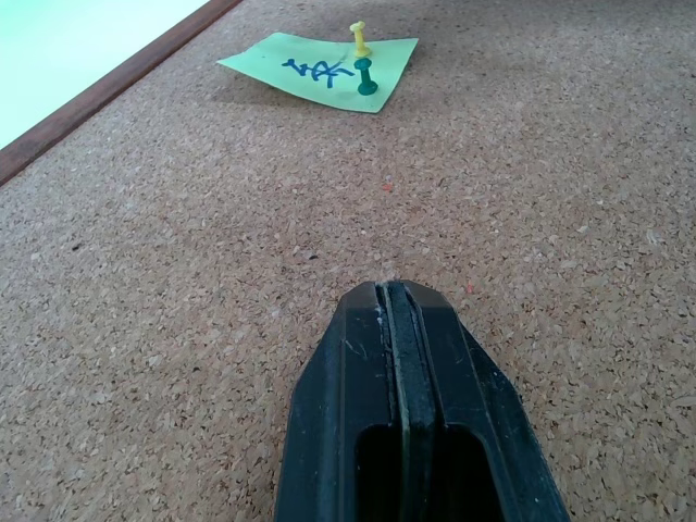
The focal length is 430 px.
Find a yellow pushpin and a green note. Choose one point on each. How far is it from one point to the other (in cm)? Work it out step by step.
Yellow pushpin: at (363, 51), depth ≈ 18.8 cm
Green note: at (312, 70), depth ≈ 18.7 cm
Offset across the image ≈ 2.4 cm
Depth offset = 18.8 − 18.7 = 0.1 cm
Straight-line distance = √(offset across the image² + depth offset²) = √(2.4² + 0.1²) = 2.4 cm
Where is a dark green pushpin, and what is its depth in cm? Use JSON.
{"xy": [368, 86], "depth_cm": 17.2}
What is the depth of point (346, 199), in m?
0.136
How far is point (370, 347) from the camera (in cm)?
7.2
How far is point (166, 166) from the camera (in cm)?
15.8
